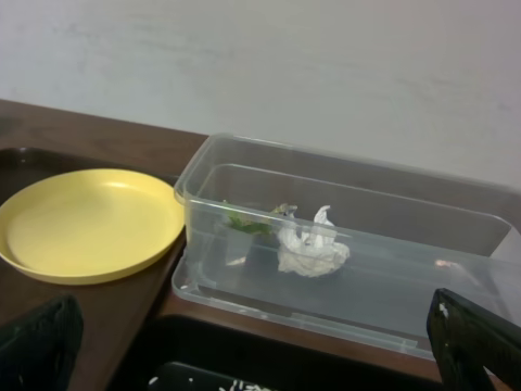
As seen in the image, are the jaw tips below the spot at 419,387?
No.
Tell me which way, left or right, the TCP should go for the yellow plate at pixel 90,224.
It's left for the yellow plate at pixel 90,224.
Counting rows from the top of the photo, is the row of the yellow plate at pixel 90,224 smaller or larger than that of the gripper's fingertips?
The row number is smaller for the yellow plate at pixel 90,224.
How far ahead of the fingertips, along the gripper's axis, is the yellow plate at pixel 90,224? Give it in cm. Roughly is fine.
Estimated 25cm.
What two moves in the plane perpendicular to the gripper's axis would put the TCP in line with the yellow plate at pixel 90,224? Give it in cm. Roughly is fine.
Move the gripper 17cm left and 11cm down.
